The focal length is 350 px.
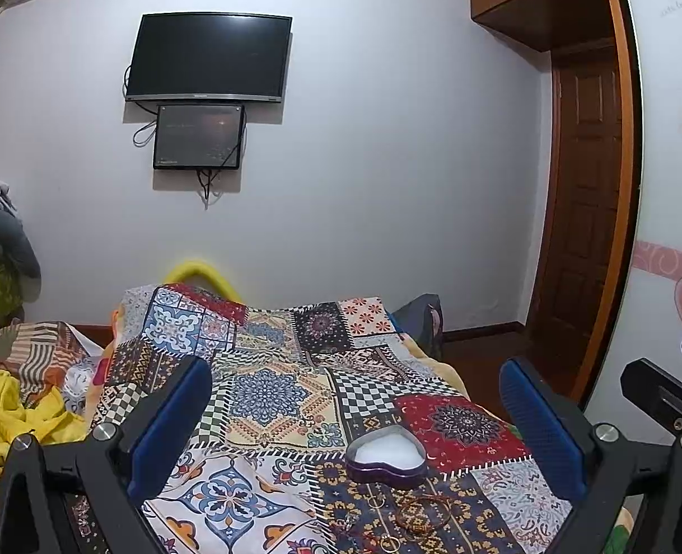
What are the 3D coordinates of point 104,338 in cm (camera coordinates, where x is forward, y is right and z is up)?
(82.1, -69.0, -18.7)

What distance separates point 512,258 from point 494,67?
1243mm

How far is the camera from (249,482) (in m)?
0.331

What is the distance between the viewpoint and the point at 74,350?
2.573 ft

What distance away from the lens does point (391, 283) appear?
1.848 meters

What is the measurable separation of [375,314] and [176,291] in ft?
1.836

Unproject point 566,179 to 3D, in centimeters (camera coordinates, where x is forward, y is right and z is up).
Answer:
(176.5, 141.4, 60.2)

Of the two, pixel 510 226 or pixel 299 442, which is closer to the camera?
pixel 299 442

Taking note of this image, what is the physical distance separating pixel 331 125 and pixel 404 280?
2.971 ft

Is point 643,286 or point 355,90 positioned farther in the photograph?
point 355,90

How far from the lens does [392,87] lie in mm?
1542

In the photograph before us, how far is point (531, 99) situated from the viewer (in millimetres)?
1798

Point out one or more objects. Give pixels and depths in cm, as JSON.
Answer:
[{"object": "mounted TV", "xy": [209, 57], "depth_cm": 120.2}, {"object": "smaller screen", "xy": [199, 136], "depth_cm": 129.9}, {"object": "patchwork bedspread", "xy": [265, 404], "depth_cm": 49.4}]

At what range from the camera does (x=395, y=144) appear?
1632 mm

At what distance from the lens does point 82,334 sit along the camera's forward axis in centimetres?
83.0

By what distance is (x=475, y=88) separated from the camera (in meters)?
1.668

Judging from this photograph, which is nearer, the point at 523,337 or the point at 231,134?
the point at 231,134

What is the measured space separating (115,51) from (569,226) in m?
2.690
